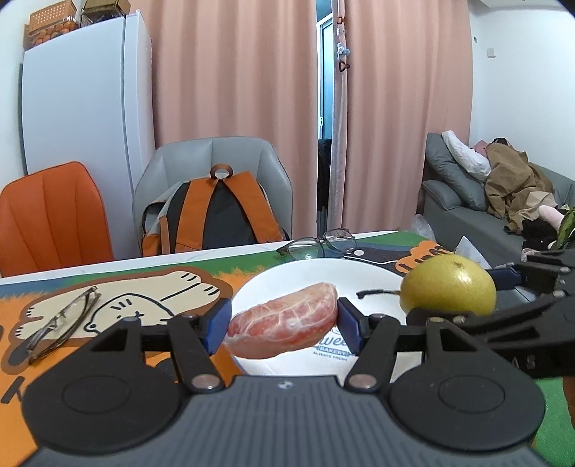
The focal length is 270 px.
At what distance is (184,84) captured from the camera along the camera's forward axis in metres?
1.141

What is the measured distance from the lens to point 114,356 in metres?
0.061

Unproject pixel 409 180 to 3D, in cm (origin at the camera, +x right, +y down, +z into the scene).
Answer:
(92.2, -44.1, 178.1)

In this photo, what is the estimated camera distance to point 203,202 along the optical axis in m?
0.654

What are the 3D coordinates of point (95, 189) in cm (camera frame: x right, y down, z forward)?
(-63.3, -17.1, 72.2)

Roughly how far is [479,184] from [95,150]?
89.10 inches

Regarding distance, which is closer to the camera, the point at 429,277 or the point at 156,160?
the point at 429,277

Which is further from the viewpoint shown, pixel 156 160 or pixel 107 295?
pixel 156 160

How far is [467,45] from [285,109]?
1.881 metres

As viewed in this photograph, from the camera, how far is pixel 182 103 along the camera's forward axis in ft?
3.869

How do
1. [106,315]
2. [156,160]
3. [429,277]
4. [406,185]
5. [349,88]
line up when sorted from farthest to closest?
[406,185] → [349,88] → [156,160] → [106,315] → [429,277]

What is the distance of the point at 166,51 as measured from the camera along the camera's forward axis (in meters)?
1.018

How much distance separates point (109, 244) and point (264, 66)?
3.804ft

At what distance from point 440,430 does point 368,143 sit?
5.617 feet

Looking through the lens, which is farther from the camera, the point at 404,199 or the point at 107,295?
the point at 404,199

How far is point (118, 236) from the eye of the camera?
0.862 metres

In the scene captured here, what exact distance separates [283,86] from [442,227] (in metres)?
1.421

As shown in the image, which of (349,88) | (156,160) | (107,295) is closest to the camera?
(107,295)

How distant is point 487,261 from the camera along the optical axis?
4.128 ft

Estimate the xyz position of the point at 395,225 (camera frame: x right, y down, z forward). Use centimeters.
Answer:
(83.9, -11.0, 190.1)

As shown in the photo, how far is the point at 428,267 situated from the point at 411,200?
1953mm

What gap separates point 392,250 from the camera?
42.6 cm

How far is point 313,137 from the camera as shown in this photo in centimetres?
142.0
